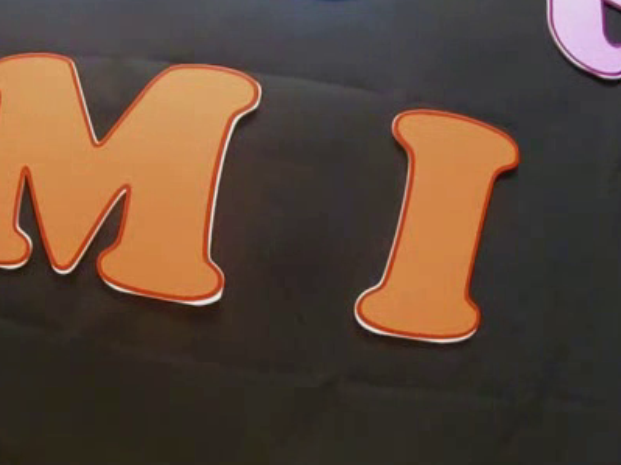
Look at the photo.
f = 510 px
From the lens, the spot at pixel 112,397 is about 53.5 cm away.
The spot at pixel 178,389 sits 53.8 cm from the camera.
The Euclidean distance from the spot at pixel 112,397 to the spot at pixel 411,318 measures 36.7 cm.
The spot at pixel 403,22 lies at roughly 55.0 cm from the camera.
The spot at pixel 403,22 lies at a distance from the spot at pixel 49,48 of about 43.4 cm.
